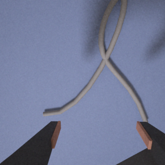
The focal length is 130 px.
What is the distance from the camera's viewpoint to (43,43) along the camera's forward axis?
16.9 cm

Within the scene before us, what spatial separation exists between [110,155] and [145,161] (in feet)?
0.203

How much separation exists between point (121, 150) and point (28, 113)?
6.27 inches

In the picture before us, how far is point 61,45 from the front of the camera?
0.169m

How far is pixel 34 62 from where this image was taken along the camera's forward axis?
177 mm

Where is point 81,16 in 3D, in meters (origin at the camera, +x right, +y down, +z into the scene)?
(-0.001, -0.080, 0.158)

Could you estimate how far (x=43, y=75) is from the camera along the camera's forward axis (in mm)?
182

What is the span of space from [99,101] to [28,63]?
11.1cm

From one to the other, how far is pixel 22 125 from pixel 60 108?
2.64 inches

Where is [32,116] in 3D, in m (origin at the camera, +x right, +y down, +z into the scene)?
(-0.075, 0.052, 0.201)

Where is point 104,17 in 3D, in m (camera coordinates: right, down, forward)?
(0.025, -0.076, 0.152)

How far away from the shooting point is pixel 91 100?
19.0 centimetres

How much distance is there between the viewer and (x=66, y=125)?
0.667 ft

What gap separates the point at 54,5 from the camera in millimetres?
156

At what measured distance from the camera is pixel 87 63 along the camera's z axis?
175 millimetres

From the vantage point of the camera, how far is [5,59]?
177 mm
